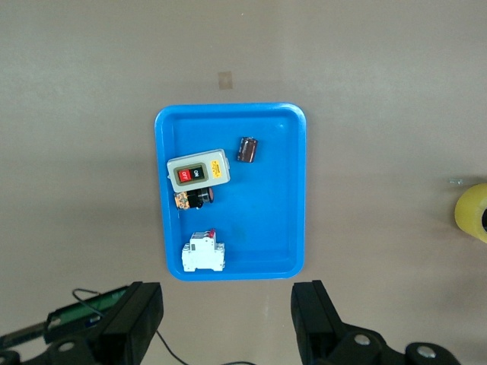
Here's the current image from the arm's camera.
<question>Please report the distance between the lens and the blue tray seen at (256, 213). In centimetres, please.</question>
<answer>approx. 57.7 cm</answer>
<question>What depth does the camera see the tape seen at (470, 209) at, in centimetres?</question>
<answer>approx. 54.6 cm</answer>
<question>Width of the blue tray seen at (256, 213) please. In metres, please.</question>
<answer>approx. 0.261 m</answer>
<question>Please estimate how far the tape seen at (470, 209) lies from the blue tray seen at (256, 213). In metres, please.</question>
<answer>approx. 0.401 m</answer>
